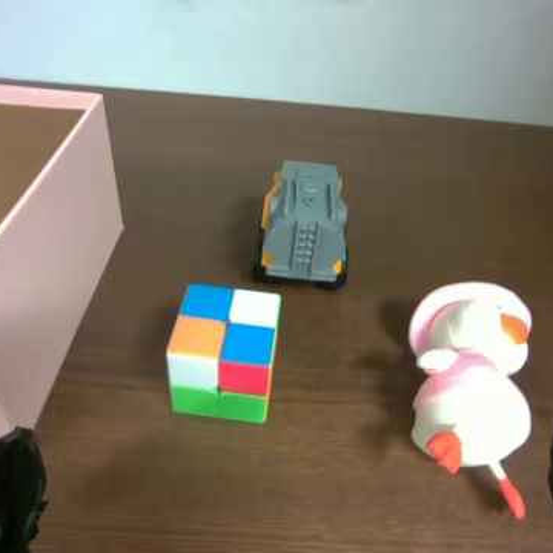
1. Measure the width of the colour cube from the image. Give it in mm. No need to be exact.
50 mm.
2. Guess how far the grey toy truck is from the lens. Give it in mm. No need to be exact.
303 mm.
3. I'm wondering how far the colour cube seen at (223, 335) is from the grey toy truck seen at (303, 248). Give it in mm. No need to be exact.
86 mm.
